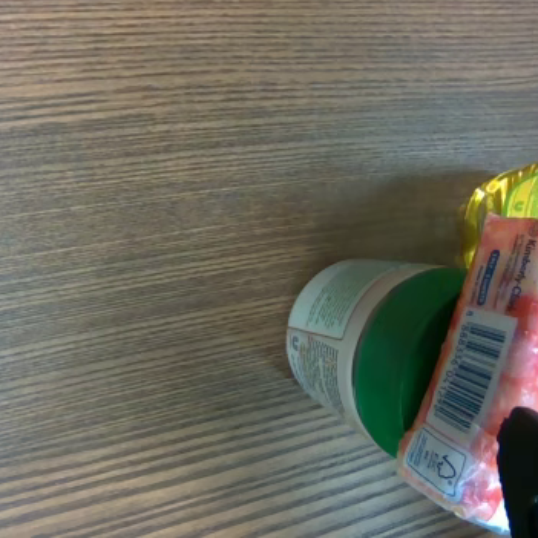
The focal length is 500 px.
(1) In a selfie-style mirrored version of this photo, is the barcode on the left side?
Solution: yes
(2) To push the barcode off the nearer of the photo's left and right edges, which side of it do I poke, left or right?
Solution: left
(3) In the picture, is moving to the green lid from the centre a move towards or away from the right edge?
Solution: towards
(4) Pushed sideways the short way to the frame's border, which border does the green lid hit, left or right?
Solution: right
